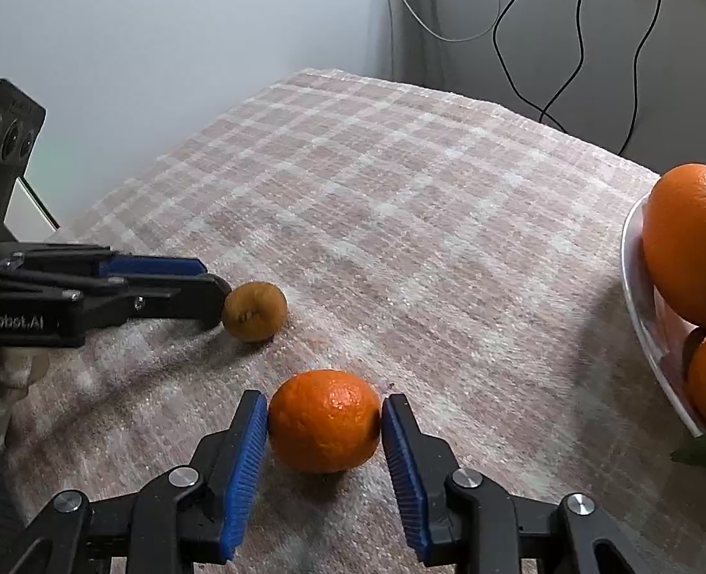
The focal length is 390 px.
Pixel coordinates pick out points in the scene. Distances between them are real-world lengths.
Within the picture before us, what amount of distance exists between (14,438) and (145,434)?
10.9cm

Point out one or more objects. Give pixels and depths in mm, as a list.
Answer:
- bowl [635, 291]: 132 mm

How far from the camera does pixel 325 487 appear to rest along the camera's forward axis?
13.2cm

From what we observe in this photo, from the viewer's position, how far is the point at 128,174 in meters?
0.352

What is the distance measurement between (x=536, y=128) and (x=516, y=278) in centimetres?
16.7

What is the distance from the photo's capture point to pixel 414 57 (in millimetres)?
594

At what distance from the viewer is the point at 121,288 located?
13.6cm

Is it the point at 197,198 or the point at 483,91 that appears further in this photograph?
the point at 483,91

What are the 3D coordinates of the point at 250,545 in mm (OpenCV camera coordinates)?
(-36, 95, 118)

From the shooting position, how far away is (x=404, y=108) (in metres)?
0.315

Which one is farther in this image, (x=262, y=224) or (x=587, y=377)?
(x=262, y=224)

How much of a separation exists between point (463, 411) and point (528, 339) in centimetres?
4.6

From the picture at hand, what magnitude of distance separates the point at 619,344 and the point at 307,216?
188 mm

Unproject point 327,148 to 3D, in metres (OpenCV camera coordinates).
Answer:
(-0.018, -0.106, 0.286)

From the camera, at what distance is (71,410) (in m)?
0.165

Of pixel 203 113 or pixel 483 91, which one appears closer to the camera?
pixel 203 113

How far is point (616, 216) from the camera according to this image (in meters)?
0.202

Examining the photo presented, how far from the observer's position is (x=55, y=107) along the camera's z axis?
259 millimetres
